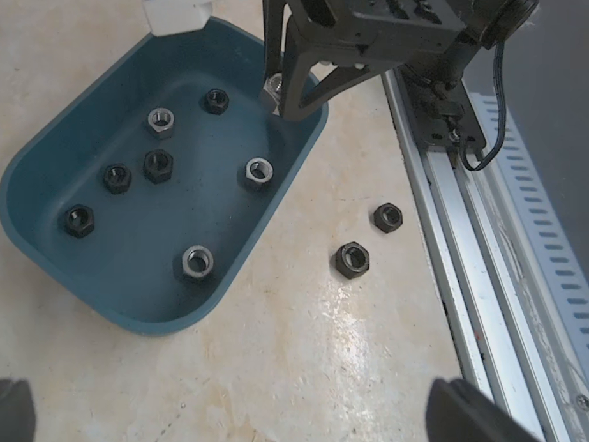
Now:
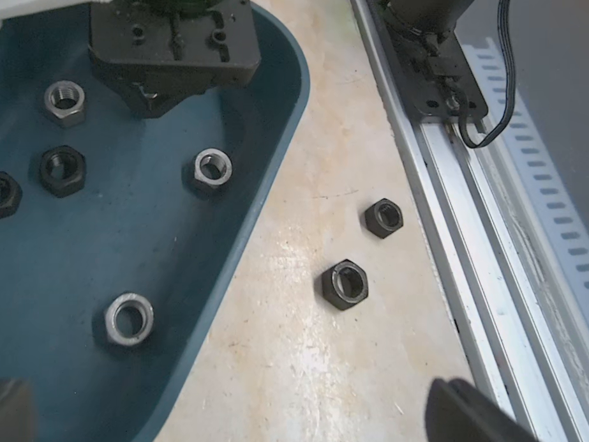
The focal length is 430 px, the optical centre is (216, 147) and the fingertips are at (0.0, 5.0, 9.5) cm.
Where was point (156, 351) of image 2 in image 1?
[209, 282]
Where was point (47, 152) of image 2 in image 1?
[149, 153]
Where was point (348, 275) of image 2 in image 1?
[354, 253]
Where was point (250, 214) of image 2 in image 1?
[274, 200]
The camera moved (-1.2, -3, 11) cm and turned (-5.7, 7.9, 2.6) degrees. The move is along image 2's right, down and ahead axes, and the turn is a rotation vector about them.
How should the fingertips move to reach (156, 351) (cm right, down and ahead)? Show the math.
Match in image 1: (209, 282)
Lens distortion: small
Without the rotation = (209, 282) rotated by (5.7, -7.9, -2.6) degrees = (155, 239)
Shift in y = 239 − 351 = -112 px
Pixels from centre = 239 − 147 = 92 px
Depth = (focal length × move down − pixels from centre × move ahead) ÷ shift = (430 × (-3) − 92 × 11) ÷ (-112) = (-1290 − 1012) ÷ (-112) = -2302 ÷ (-112) = 20.6 cm
Right of the camera ≈ -2.9 cm
Down from the camera ≈ 9.1 cm
Offset = (right, down, depth) − fingertips = (-2.9, 9.1, 20.6) − (0.0, 5.0, 9.5) = (-2.9, 4.1, 11.1) cm
If I closed now, would that point be between the fingertips? no
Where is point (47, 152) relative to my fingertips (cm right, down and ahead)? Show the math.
Match in image 1: (149, 153)
Lens distortion: small
Without the rotation = (149, 153) rotated by (5.7, -7.9, -2.6) degrees = (86, 114)
Shift in x = 86 − 47 = 39 px
Pixels from centre = 86 − 216 = -130 px
Depth = (focal length × move right − pixels from centre × move ahead) ÷ shift = (430 × (-1.2) − (-130) × 11) ÷ 39 = (-516 − (-1430)) ÷ 39 = 914 ÷ 39 = 23.4 cm
Right of the camera = (x − centre x) × depth ÷ focal length = (47 − 216) × 23.4 ÷ 430 = -9.2 cm
Down from the camera = (y − centre y) × depth ÷ focal length = (152 − 147) × 23.4 ÷ 430 = 0.3 cm
Offset = (right, down, depth) − fingertips = (-9.2, 0.3, 23.4) − (0.0, 5.0, 9.5) = (-9.2, -4.7, 13.9) cm
If I closed now, would that point be between the fingertips? no
